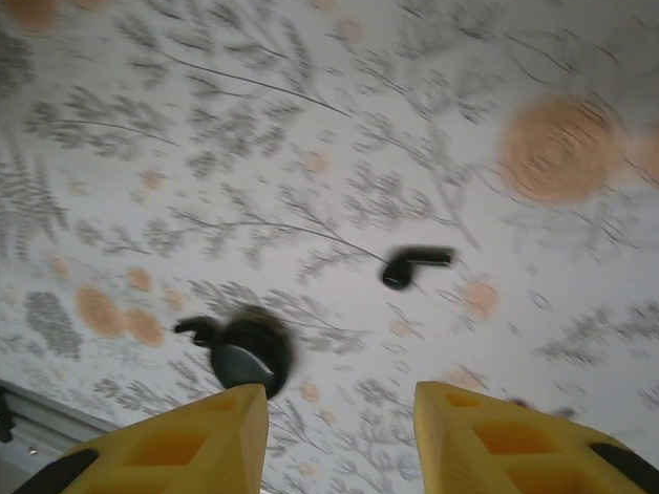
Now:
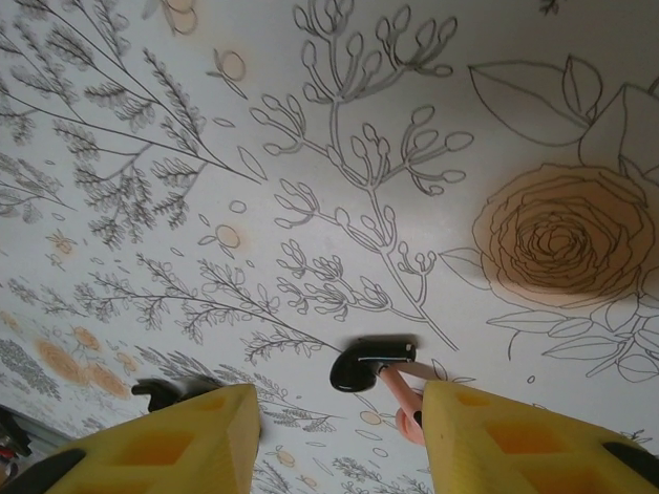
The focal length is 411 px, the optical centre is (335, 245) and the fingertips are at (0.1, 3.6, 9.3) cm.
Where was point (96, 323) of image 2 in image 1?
[155, 260]
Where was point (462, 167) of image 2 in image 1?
[495, 100]
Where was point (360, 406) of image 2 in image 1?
[391, 316]
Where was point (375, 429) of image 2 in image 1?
[401, 340]
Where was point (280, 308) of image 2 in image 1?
[341, 225]
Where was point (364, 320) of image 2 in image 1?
[409, 228]
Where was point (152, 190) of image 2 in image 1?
[257, 125]
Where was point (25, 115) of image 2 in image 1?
[163, 66]
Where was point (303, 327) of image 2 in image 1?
[357, 241]
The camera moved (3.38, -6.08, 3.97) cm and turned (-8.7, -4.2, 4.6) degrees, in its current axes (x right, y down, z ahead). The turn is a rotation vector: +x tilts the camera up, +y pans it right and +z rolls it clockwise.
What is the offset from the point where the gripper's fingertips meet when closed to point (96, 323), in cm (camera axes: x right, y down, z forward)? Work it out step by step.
Same point in image 1: (155, 260)
Lens distortion: small
Corrected for the turn = (155, 260) rotated by (8.7, 4.2, -4.6) degrees = (189, 211)
Disparity in y = 211 - 323 = -112 px
Pixels from centre = 211 - 245 = -34 px
Depth = (focal length * move down - pixels from centre * move ahead) / disparity = (411 * (-6.08) - (-34) * 3.97) / (-112) = (-2498.88 - (-134.98)) / (-112) = -2363.9 / (-112) = 21.1 cm
Right of the camera ~ -12.5 cm
Down from the camera ~ 4.1 cm
Offset = (right, down, depth) - fingertips = (-12.5, 4.1, 21.1) - (0.1, 3.6, 9.3) = (-12.6, 0.5, 11.8) cm
Is that point where the fingertips would close? no
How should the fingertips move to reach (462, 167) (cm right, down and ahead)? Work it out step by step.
Same point in image 1: (495, 100)
Lens distortion: small
Corrected for the turn = (495, 100) rotated by (8.7, 4.2, -4.6) degrees = (528, 4)
Disparity in y = 4 - 167 = -163 px
Pixels from centre = 4 - 245 = -241 px
Depth = (focal length * move down - pixels from centre * move ahead) / disparity = (411 * (-6.08) - (-241) * 3.97) / (-163) = (-2498.88 - (-956.77)) / (-163) = -1542.11 / (-163) = 9.5 cm
Right of the camera = (x - centre x) * depth / focal length = (462 - 335) * 9.5 / 411 = 2.9 cm
Down from the camera = (y - centre y) * depth / focal length = (167 - 245) * 9.5 / 411 = -1.8 cm
Offset = (right, down, depth) - fingertips = (2.9, -1.8, 9.5) - (0.1, 3.6, 9.3) = (2.8, -5.4, 0.2) cm
Is that point where the fingertips would close? no
